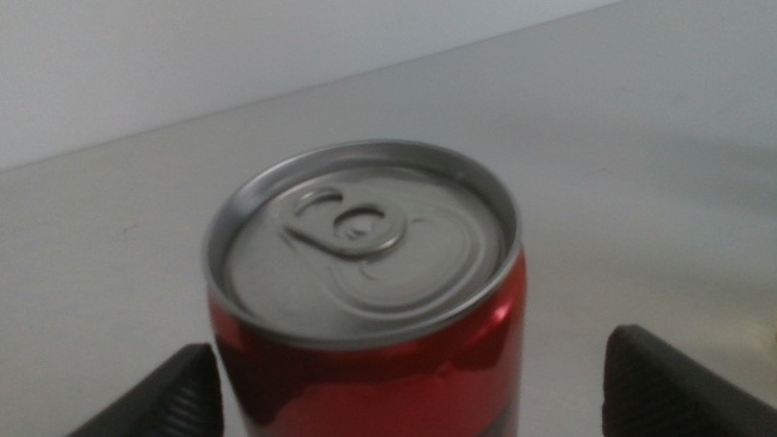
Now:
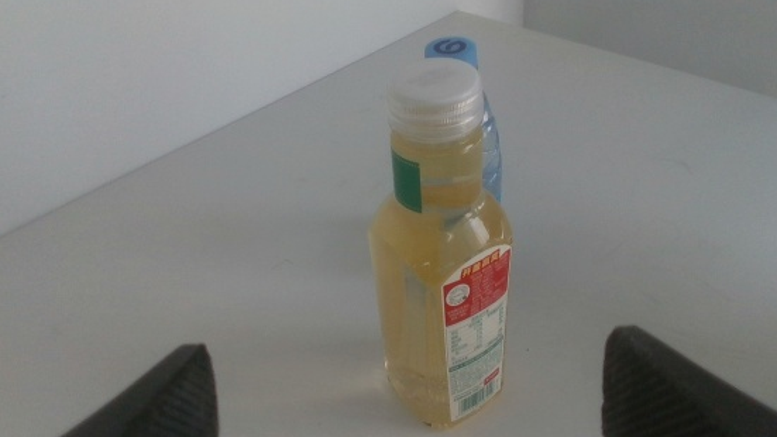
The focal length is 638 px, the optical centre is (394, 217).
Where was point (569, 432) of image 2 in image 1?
out of view
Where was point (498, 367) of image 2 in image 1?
out of view
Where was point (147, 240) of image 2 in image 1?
[430, 119]
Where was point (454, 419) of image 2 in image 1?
out of view
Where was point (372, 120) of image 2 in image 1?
[715, 41]
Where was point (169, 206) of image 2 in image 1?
[457, 92]
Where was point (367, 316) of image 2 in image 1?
[729, 252]
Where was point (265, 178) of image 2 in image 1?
[573, 81]
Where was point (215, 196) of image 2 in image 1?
[510, 90]
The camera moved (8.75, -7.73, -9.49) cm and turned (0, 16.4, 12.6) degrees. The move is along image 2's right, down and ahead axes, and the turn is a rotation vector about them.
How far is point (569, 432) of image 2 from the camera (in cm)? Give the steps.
In image 1: out of view, so can't triangulate
Depth ≈ 36.0 cm
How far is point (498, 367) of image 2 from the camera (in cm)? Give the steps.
In image 1: out of view, so can't triangulate
Depth ≈ 35.2 cm
